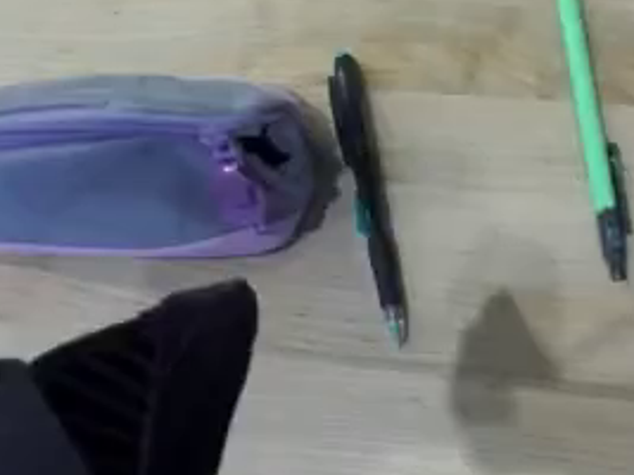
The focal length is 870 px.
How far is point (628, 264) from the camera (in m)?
0.400
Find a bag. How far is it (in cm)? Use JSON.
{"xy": [70, 167], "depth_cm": 36.4}
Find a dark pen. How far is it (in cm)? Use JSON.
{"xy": [366, 186], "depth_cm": 42.2}
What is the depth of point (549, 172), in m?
0.412
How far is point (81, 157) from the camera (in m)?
0.361
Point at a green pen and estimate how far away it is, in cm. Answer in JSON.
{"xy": [587, 117], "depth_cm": 40.4}
